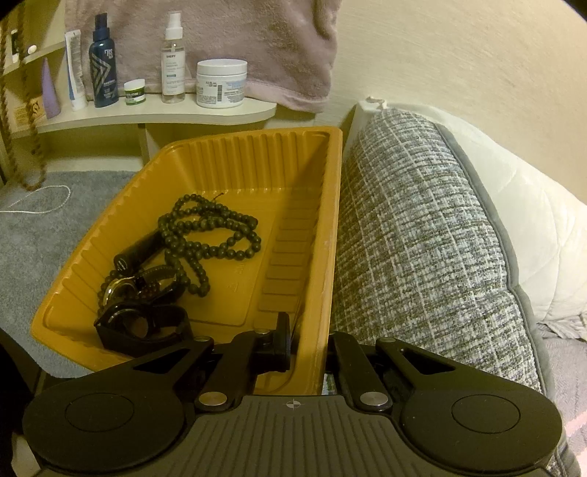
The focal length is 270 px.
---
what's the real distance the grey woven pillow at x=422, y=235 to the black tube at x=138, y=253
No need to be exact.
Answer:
22 centimeters.
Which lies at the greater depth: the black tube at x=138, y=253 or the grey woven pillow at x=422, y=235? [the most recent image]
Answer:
The black tube.
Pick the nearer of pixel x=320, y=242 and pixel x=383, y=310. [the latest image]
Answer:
Pixel x=320, y=242.
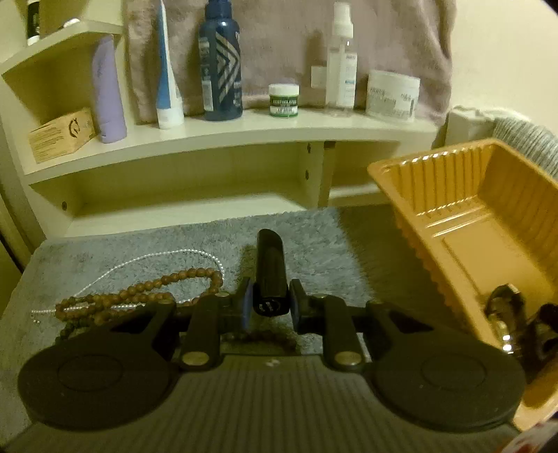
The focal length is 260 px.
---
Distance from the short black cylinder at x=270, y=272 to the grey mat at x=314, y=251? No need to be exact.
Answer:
8 centimeters.
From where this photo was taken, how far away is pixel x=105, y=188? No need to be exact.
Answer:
30 centimeters.
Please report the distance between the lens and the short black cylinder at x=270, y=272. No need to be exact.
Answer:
15 centimeters.
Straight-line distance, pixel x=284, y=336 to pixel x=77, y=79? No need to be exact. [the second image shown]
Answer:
34 centimeters.
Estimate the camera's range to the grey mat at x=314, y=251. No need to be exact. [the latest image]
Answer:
22 centimeters.
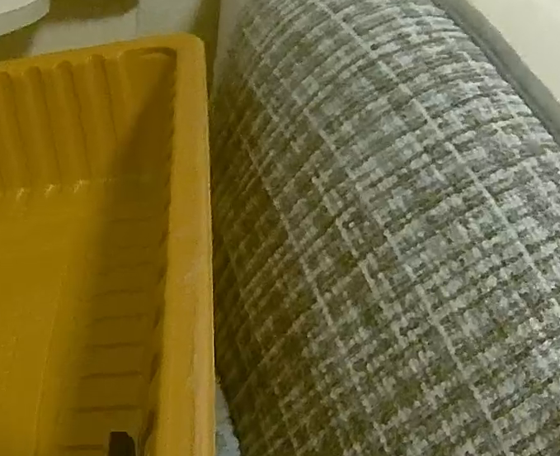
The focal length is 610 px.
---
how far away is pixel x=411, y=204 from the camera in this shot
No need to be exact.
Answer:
19 centimeters.
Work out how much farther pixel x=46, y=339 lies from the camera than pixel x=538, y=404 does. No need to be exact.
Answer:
5 centimeters.
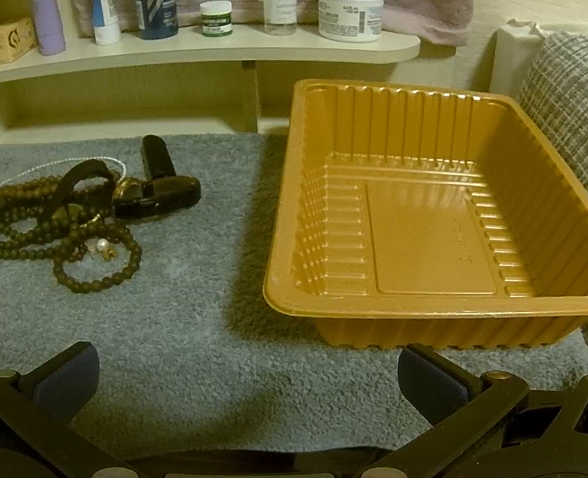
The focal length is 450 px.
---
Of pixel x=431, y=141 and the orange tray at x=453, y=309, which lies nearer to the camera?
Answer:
The orange tray at x=453, y=309.
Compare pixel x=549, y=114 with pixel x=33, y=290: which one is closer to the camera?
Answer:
Pixel x=33, y=290.
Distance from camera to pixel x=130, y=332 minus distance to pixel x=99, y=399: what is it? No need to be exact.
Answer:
3 centimeters.
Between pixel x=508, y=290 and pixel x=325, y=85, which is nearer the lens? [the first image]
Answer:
Pixel x=508, y=290.
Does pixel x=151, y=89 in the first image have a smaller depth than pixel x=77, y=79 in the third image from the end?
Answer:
No.
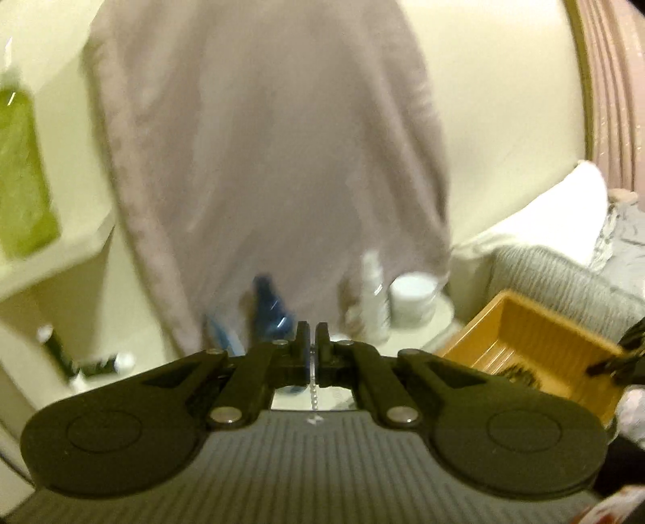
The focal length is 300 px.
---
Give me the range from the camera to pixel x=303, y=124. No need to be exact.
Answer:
28 centimeters.
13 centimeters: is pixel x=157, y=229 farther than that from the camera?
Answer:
Yes.
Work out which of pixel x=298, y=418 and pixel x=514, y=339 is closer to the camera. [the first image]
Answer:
Pixel x=298, y=418.
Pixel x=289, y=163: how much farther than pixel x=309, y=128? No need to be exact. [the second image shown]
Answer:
11 centimeters.
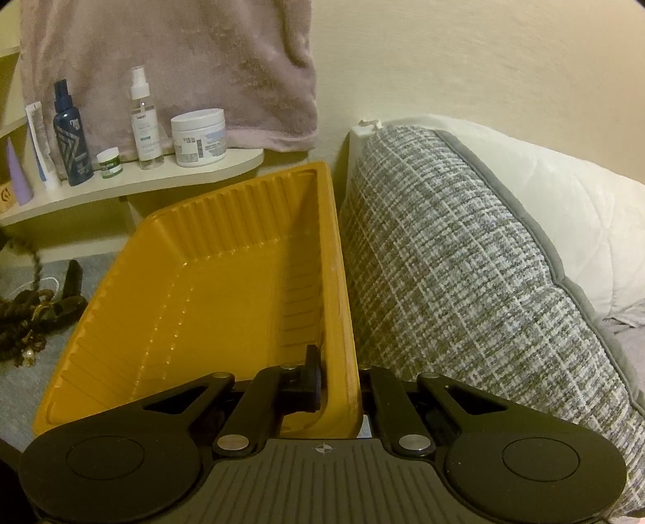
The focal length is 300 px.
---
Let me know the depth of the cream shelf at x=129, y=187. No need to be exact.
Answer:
28 centimeters.
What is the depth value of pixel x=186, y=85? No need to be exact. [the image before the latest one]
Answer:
21 centimeters.
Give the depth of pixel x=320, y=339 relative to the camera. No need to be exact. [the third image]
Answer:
19 centimeters.
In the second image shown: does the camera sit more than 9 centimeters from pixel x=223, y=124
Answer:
Yes.
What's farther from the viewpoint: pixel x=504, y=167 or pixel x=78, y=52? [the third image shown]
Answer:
Pixel x=78, y=52.
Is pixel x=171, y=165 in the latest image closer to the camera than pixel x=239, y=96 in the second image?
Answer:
No.
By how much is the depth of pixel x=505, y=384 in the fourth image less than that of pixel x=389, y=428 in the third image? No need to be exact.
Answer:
8 centimeters.
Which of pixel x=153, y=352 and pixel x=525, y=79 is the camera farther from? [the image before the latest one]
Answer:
Pixel x=525, y=79.
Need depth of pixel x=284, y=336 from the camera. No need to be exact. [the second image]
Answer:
15 centimeters.
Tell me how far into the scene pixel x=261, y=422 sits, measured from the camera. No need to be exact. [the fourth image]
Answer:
22 centimeters.
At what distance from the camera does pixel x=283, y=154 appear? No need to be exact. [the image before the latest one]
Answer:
28 centimeters.
